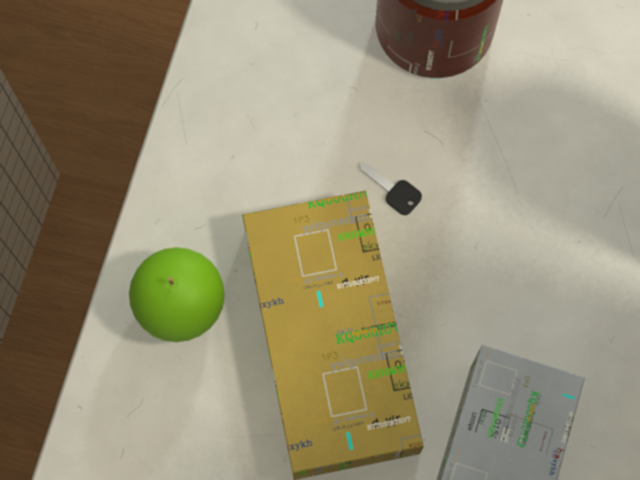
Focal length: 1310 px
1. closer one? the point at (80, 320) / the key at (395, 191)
key at (395, 191)
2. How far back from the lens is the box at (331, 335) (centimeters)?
85.9
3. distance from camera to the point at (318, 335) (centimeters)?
85.9
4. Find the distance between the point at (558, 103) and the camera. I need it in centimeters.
94.6
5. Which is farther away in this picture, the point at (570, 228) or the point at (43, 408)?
point at (43, 408)
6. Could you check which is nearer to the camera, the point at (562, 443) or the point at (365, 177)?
point at (562, 443)
